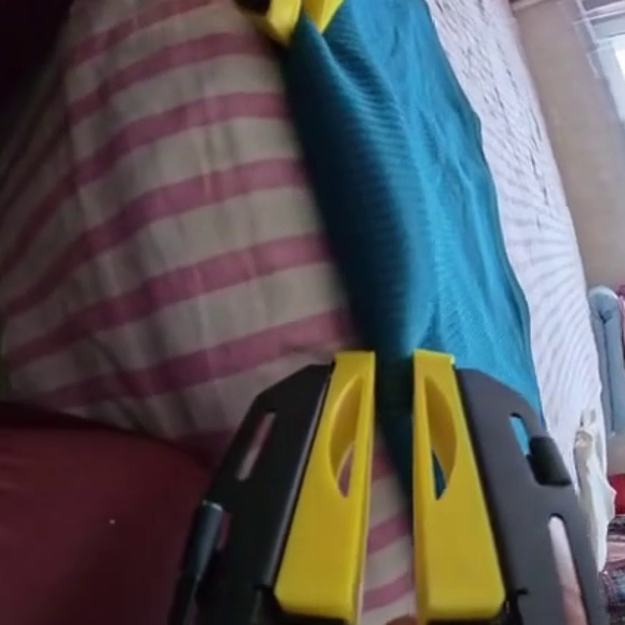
**Depth of the surface at (x=622, y=251) from the viewer? Roughly is fine.**
Around 1.82 m.

**Guess how far the surface at (x=612, y=37) is from the lens. Roughly is fine.**
Around 1.79 m.

**What's the as-the-crow-flies distance from the surface at (x=612, y=37) to the surface at (x=354, y=168)? Roughly is fine.**
Around 2.88 m.

